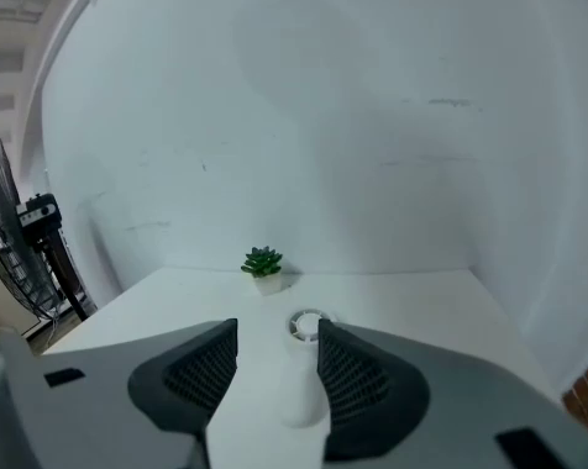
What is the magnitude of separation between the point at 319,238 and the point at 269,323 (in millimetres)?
170

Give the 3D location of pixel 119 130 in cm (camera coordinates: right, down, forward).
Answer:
(-50.2, -30.3, 36.4)

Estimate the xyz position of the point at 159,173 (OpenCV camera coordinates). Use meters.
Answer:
(-0.326, -0.150, 0.378)

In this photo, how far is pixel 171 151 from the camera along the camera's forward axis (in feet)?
1.15

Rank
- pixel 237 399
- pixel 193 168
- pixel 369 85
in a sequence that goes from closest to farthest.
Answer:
pixel 237 399 → pixel 369 85 → pixel 193 168

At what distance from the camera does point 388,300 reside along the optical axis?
0.892 feet

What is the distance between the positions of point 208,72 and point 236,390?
1.694 ft

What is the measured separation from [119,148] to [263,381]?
671mm

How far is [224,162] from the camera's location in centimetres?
33.2

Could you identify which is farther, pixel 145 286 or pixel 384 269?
pixel 145 286

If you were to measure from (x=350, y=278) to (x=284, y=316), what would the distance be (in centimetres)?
14.4

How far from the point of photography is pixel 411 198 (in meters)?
0.28

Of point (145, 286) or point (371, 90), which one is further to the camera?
point (145, 286)

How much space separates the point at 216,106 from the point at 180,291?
39.5cm

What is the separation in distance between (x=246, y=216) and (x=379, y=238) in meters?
0.25

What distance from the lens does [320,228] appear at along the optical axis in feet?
1.10

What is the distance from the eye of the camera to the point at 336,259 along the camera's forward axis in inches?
13.73

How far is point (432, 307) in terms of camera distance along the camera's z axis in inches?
9.30

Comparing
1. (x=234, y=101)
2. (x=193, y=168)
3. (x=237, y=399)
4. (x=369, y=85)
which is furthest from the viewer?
(x=193, y=168)

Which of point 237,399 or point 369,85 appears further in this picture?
point 369,85

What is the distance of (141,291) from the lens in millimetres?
368

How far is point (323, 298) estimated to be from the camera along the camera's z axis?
0.30m

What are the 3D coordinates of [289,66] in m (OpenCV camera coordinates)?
(-0.003, -0.282, 0.246)
